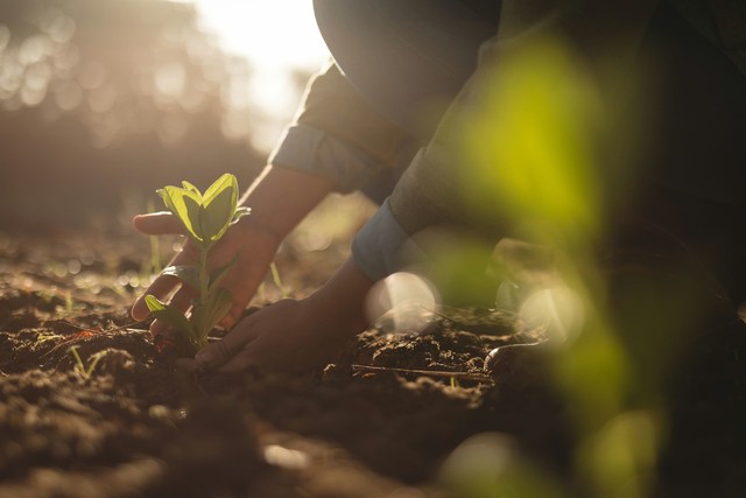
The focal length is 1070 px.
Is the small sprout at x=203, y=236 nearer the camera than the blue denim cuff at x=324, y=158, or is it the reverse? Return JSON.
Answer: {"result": "small sprout"}
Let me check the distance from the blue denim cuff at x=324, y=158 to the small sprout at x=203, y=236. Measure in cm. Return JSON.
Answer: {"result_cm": 20.4}
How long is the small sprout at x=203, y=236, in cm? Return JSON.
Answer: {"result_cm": 15.4}
